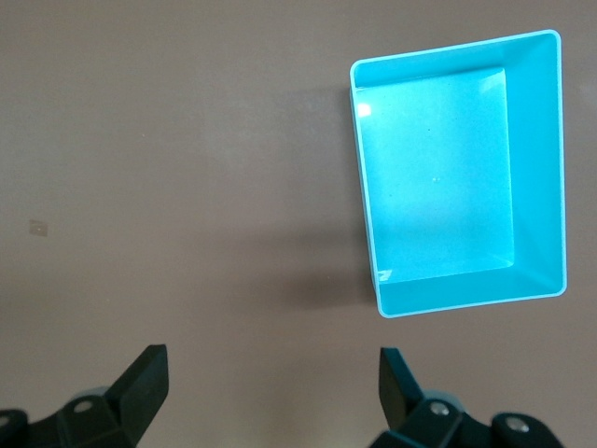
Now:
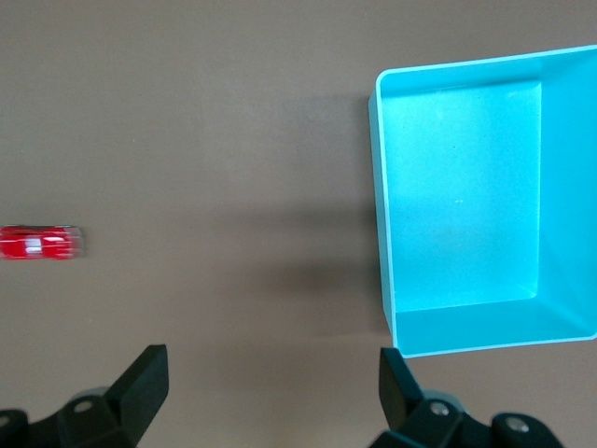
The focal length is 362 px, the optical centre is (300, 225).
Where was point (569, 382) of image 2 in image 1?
[549, 346]
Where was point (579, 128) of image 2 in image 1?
[536, 106]
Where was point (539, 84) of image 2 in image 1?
[502, 70]
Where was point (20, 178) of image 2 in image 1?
[44, 172]
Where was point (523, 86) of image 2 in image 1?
[488, 72]
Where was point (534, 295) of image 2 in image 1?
[511, 264]
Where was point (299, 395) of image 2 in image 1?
[298, 364]
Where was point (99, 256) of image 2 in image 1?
[114, 240]
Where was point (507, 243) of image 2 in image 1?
[483, 216]
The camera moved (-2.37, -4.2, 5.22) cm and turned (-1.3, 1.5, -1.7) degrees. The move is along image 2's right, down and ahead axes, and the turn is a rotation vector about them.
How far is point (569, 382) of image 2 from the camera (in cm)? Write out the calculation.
Same point in image 1: (549, 346)
Lens distortion: small
Corrected for the turn = (549, 346) rotated by (1.3, -1.5, 1.7) degrees = (530, 342)
Parallax in y = 342 - 382 = -40 px
Pixels from centre = 342 - 225 = 117 px
Depth = (focal length * move down - pixels from centre * move ahead) / parallax = (362 * (-4.2) - 117 * 5.22) / (-40) = (-1520.4 - 610.74) / (-40) = -2131.14 / (-40) = 53.3 cm
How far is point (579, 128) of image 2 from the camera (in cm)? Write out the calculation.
Same point in image 1: (536, 106)
Lens distortion: small
Corrected for the turn = (536, 106) rotated by (1.3, -1.5, 1.7) degrees = (528, 106)
Parallax in x = 528 - 579 = -51 px
Pixels from centre = 528 - 300 = 228 px
Depth = (focal length * move right - pixels from centre * move ahead) / parallax = (362 * (-2.37) - 228 * 5.22) / (-51) = (-857.94 - 1190.16) / (-51) = -2048.1 / (-51) = 40.2 cm
